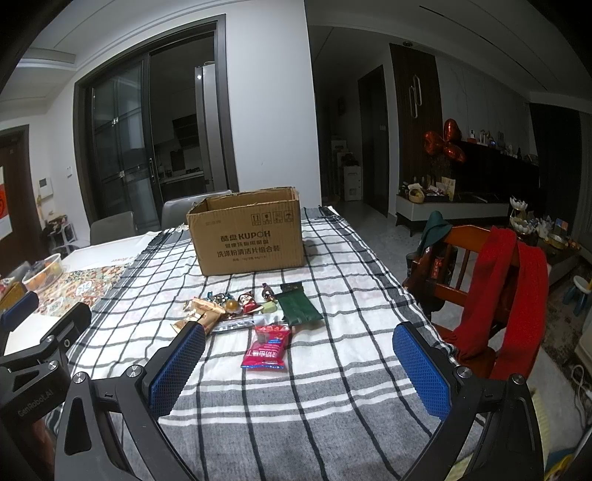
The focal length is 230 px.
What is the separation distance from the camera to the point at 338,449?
165 mm

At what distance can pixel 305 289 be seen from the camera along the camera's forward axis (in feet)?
1.396

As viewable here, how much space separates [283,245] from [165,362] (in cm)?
40.2

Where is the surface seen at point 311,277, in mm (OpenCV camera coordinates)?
(24, 46, 459)

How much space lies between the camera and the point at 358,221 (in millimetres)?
2823

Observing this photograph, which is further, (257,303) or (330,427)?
(257,303)

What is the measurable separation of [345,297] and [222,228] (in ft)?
0.892

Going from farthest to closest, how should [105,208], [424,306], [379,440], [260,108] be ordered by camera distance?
[105,208] > [260,108] > [424,306] > [379,440]

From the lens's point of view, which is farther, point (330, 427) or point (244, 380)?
point (244, 380)

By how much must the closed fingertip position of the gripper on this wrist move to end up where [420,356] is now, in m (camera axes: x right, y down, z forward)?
(0.049, 0.005, -0.052)

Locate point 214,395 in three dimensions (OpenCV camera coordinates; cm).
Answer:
(-10.6, 17.5, 23.1)

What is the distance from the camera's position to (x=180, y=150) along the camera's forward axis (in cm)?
329.5

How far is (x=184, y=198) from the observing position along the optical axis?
0.921 m

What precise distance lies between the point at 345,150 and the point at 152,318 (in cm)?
386.3

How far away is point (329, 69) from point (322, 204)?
284.5 centimetres

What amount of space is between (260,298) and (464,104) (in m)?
3.407

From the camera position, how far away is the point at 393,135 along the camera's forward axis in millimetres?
2314

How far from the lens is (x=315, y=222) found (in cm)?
75.3

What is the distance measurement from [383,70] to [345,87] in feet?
3.680

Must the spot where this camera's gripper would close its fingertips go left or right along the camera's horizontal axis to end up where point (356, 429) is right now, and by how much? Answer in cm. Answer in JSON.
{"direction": "right", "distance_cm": 6.0}

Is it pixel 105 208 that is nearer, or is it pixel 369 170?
pixel 105 208

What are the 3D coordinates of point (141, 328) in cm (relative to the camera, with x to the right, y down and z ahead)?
(-29.5, 13.7, 33.6)

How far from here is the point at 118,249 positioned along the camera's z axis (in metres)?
0.734

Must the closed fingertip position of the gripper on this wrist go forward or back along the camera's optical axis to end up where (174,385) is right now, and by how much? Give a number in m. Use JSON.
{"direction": "back", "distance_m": 0.060}

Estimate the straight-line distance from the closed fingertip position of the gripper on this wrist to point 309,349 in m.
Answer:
0.192

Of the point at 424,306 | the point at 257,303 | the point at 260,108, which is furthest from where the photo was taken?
the point at 260,108

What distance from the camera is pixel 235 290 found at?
1.440 feet
